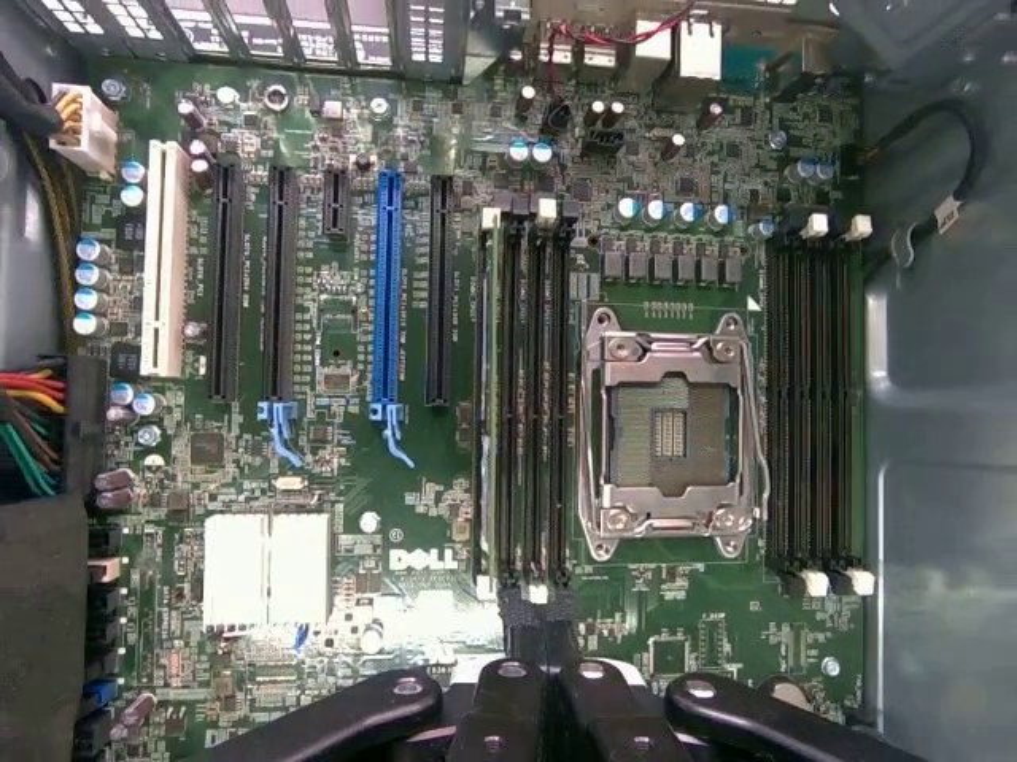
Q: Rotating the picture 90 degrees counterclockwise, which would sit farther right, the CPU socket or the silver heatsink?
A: the silver heatsink
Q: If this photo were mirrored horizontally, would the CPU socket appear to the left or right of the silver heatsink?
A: left
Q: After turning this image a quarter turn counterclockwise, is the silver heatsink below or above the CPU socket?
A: below
